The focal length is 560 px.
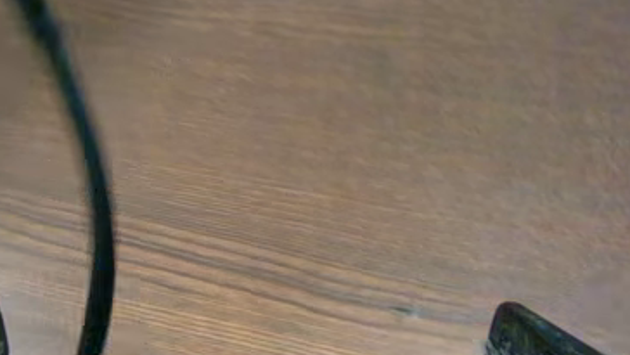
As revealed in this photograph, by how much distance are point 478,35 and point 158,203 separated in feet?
0.75

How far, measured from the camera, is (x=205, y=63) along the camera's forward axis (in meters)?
0.37

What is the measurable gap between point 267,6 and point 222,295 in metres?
0.19

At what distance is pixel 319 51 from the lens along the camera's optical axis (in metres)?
0.36

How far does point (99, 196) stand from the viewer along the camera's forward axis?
0.36 m

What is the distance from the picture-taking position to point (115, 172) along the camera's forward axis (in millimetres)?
361

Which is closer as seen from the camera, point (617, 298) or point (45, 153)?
point (617, 298)

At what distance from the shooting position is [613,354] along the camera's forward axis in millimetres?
332

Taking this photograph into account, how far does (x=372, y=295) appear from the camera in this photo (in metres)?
0.34

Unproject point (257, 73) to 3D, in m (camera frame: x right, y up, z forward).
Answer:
(-0.039, 0.068, 0.365)

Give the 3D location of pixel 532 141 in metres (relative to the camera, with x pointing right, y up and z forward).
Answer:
(0.127, 0.022, 0.349)

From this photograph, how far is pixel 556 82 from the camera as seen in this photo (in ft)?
1.16

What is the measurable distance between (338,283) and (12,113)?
25.1 centimetres

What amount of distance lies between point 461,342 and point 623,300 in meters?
0.09

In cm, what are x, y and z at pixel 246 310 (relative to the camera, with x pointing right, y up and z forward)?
(-4.2, -8.0, 34.5)

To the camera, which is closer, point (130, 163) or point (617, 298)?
point (617, 298)

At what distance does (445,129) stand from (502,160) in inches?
1.46

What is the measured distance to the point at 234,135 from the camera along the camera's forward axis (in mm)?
360

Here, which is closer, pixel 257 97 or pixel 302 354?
pixel 302 354

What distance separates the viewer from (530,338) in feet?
0.29

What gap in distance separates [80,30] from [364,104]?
0.21 meters
